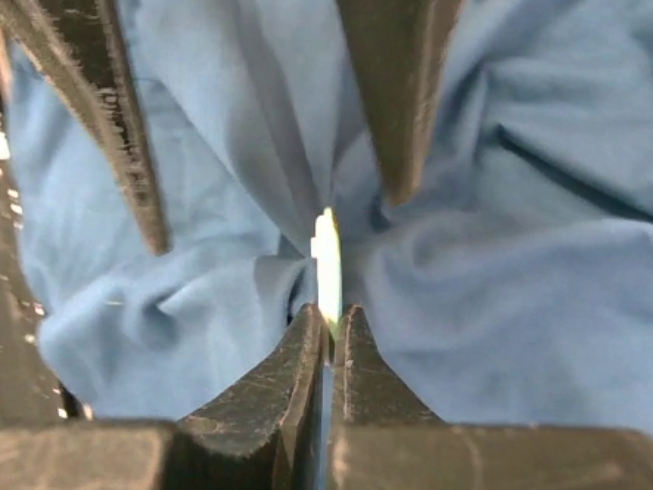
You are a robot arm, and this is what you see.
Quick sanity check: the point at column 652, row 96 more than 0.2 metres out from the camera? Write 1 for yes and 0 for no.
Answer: 1
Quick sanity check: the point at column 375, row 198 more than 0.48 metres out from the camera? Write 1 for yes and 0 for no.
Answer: 0
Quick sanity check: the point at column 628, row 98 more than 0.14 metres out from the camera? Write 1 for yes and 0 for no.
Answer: 1
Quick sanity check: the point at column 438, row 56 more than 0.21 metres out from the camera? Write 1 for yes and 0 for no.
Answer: 0
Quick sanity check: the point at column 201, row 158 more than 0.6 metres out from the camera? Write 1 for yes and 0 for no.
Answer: 0
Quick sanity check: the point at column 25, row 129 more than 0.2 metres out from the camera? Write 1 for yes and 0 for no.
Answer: 1
